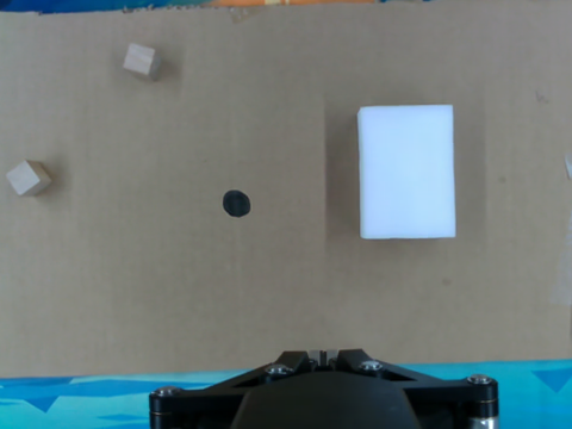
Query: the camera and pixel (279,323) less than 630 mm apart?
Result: yep
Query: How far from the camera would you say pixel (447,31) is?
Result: 430 mm
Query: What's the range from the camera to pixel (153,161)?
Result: 443 mm
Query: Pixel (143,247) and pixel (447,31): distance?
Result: 301 mm
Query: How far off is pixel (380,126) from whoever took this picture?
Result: 402 mm
